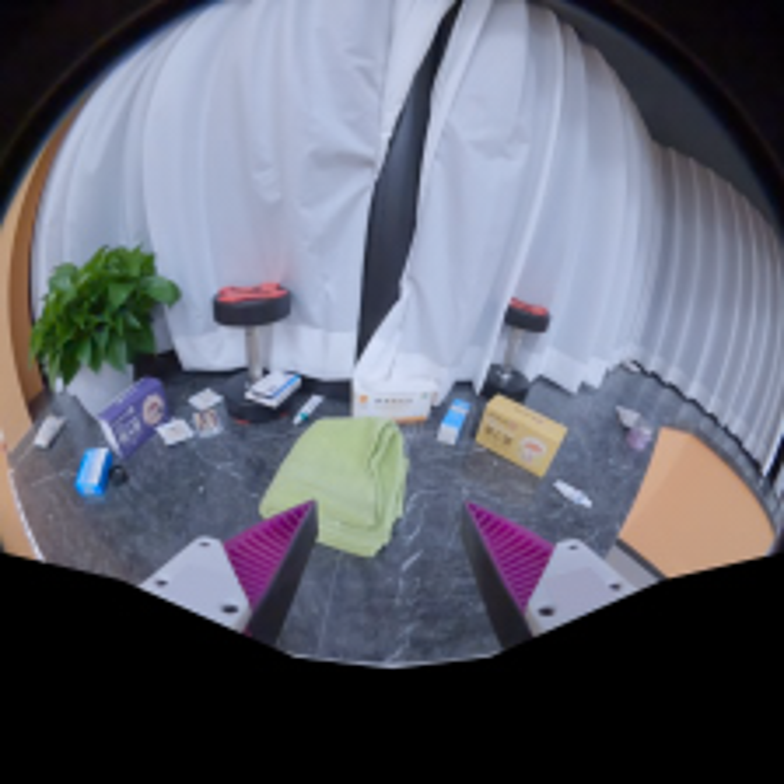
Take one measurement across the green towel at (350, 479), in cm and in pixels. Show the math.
True size ≈ 18.4 cm
Edge pixels: (291, 453), (400, 501)
Size in pixels = √((400 − 291)² + (501 − 453)²) = 119 px
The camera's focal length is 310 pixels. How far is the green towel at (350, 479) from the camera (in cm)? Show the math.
Depth = focal length × true size / size in pixels = 310 × 18.4 / 119 = 47.9 cm
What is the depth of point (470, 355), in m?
0.762
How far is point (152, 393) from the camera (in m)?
0.486
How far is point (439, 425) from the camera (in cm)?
68.1
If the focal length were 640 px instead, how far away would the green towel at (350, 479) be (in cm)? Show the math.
Depth = focal length × true size / size in pixels = 640 × 18.4 / 119 = 99.0 cm
